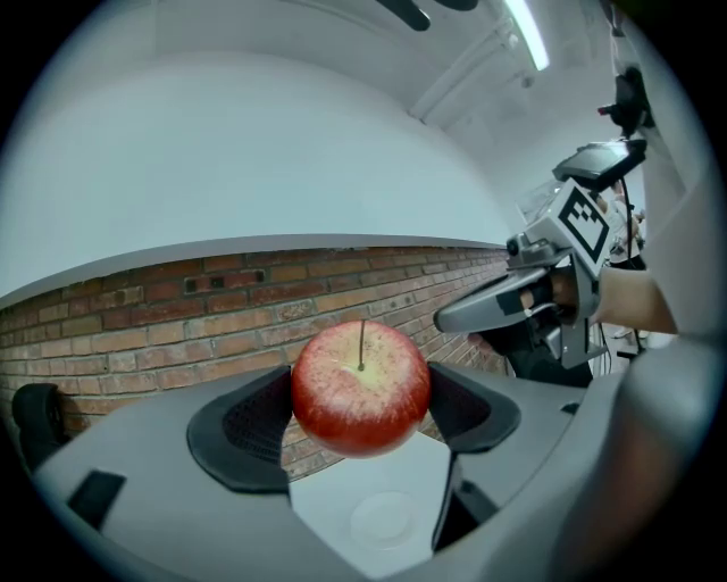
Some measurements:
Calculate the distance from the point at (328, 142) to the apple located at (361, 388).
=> Approx. 73.5 cm
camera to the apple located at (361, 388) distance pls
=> Approx. 5.9 cm
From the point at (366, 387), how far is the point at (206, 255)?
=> Approx. 47.5 cm
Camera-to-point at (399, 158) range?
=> Approx. 73.9 cm
